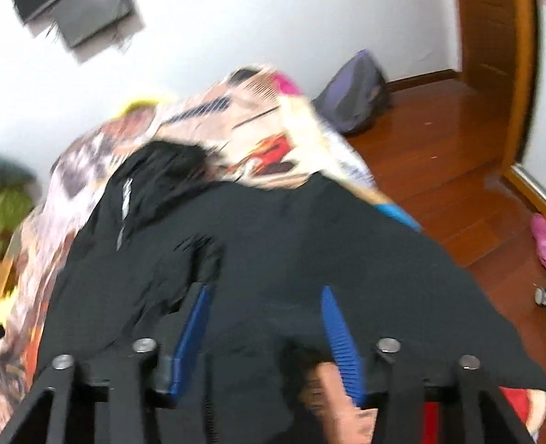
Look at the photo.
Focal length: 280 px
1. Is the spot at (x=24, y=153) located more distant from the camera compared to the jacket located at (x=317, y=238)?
yes
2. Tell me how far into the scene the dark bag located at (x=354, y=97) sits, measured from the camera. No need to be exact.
1.26 m
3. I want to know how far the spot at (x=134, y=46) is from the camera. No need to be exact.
1.11 m
